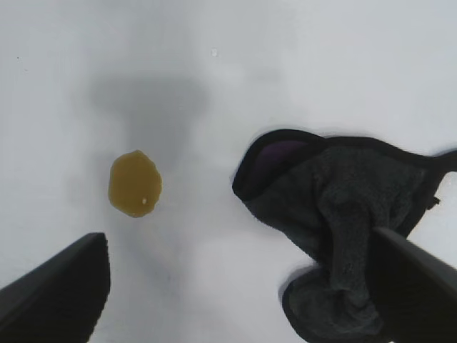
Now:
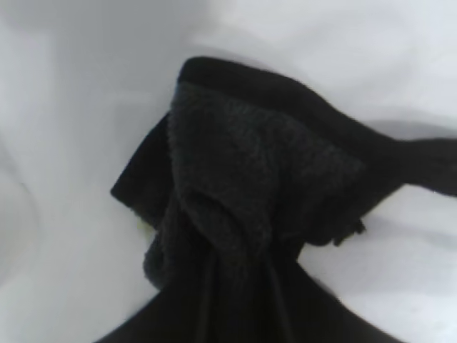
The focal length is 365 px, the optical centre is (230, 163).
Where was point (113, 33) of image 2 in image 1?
[91, 118]
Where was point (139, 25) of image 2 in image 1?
[101, 114]
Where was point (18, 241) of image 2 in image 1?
[49, 219]
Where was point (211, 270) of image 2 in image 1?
on the gripper
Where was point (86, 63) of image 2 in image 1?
[80, 132]
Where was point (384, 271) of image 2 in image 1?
[205, 202]
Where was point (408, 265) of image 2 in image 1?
[213, 198]
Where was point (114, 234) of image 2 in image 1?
[93, 207]
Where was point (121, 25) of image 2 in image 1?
[94, 115]
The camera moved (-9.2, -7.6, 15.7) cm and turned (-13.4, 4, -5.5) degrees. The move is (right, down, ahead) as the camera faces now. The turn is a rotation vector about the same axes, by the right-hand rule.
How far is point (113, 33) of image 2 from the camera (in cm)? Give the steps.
Match in image 1: (91, 118)
Lens distortion: small
With the camera's turn undone = (91, 118) rotated by (13.4, -4, 5.5) degrees = (61, 8)
Parallax in x = 61 - 113 = -52 px
Pixels from centre = 61 - 230 = -169 px
Depth = (focal length × move right - pixels from centre × move ahead) / parallax = (365 × (-9.2) - (-169) × 15.7) / (-52) = (-3358 - (-2653.3)) / (-52) = -704.7 / (-52) = 13.6 cm
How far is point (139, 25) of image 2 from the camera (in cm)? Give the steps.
Match in image 1: (101, 114)
Lens distortion: small
With the camera's turn undone = (101, 114) rotated by (13.4, -4, 5.5) degrees = (72, 5)
Parallax in x = 72 - 139 = -67 px
Pixels from centre = 72 - 230 = -158 px
Depth = (focal length × move right - pixels from centre × move ahead) / parallax = (365 × (-9.2) - (-158) × 15.7) / (-67) = (-3358 - (-2480.6)) / (-67) = -877.4 / (-67) = 13.1 cm
